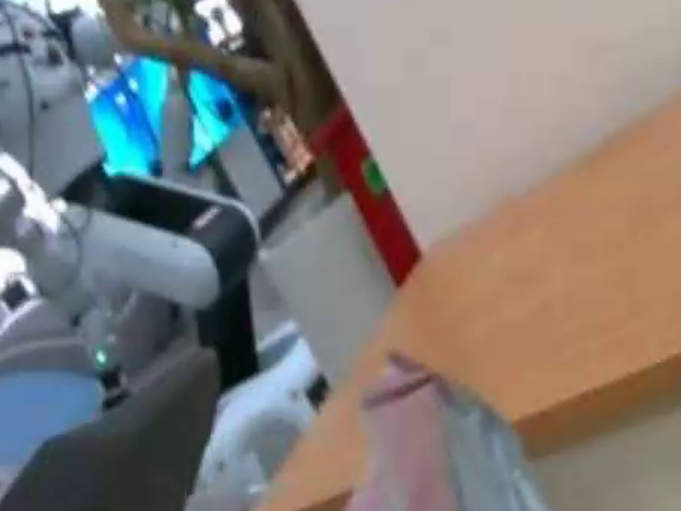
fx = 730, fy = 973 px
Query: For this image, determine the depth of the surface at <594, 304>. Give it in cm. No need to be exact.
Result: About 41 cm.
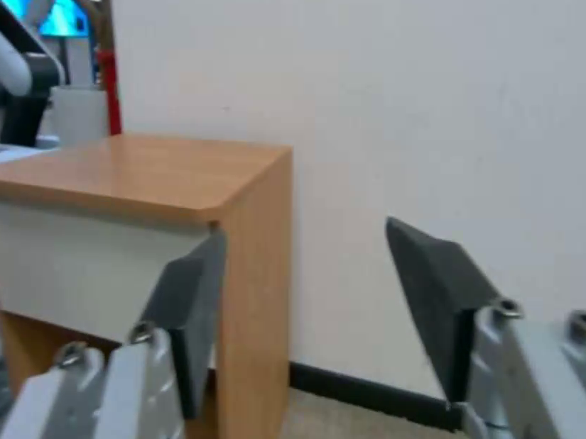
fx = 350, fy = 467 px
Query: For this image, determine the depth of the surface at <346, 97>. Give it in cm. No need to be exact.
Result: About 65 cm.
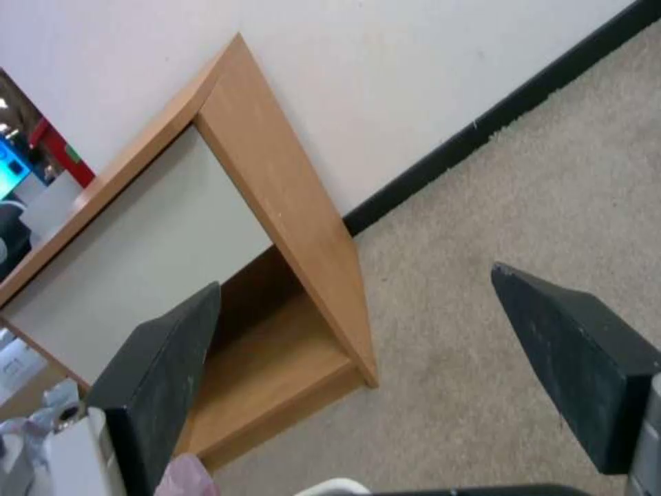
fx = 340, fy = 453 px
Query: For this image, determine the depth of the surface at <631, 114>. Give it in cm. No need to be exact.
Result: About 61 cm.
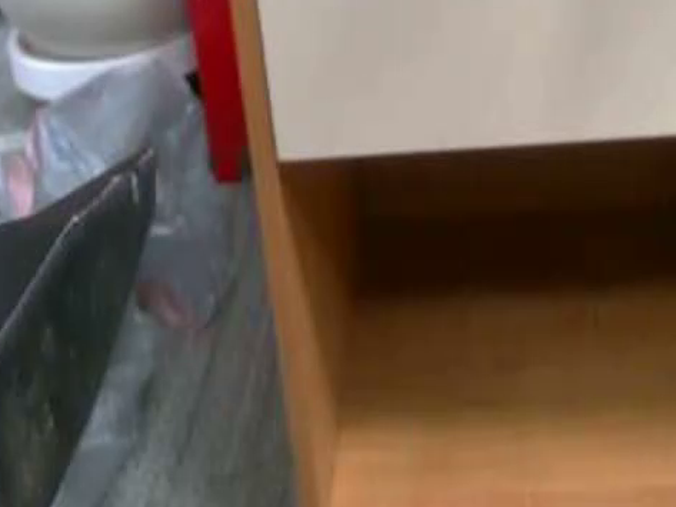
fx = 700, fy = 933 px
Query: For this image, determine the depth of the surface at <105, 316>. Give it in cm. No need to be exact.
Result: About 11 cm.
